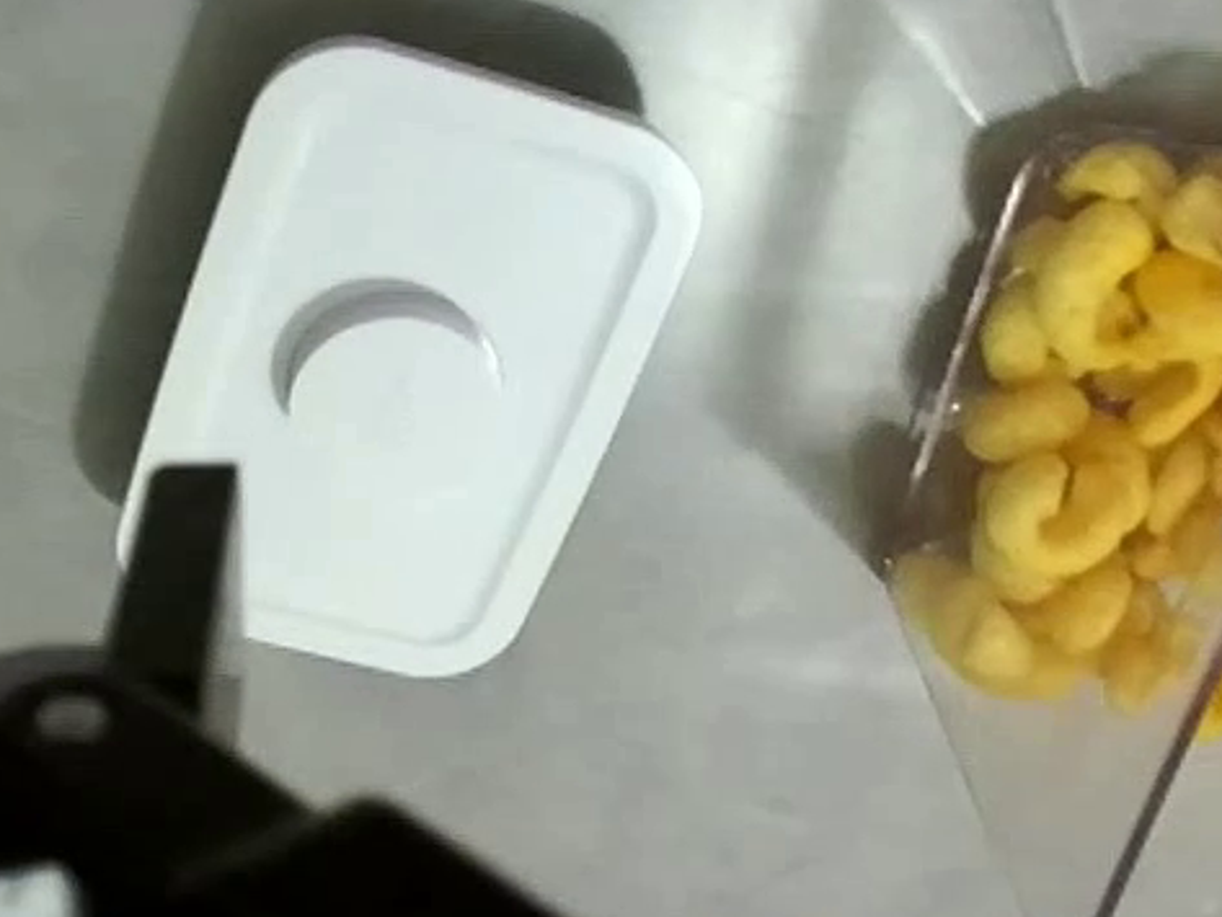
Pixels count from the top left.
Prompt: The white lid at <453, 231> width?
Response: Approx. 105 mm.

Prompt: What is the depth value of the white lid at <453, 231>?
Response: Approx. 430 mm.

